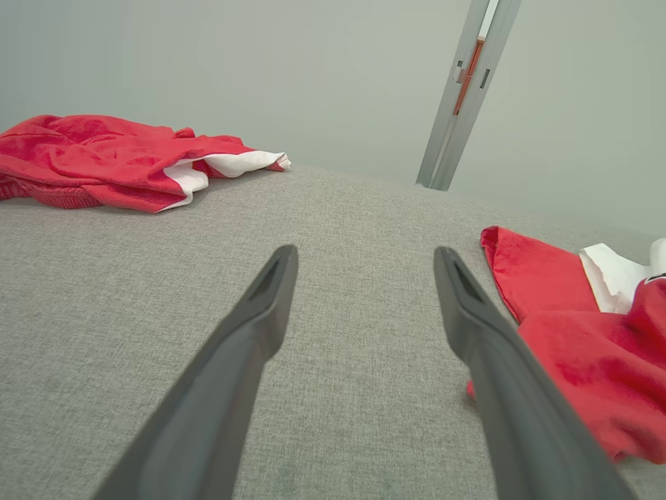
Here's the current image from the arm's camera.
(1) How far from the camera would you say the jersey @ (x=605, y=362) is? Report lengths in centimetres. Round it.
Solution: 19 centimetres
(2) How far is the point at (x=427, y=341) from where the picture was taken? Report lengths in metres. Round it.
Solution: 0.23 metres
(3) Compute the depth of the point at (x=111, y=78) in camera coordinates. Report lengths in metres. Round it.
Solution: 0.69 metres
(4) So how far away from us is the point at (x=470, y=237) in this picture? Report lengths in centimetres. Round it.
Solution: 34 centimetres
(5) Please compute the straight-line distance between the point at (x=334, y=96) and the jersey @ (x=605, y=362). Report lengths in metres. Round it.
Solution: 0.63 metres
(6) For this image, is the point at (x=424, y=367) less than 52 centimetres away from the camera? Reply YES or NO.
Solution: YES
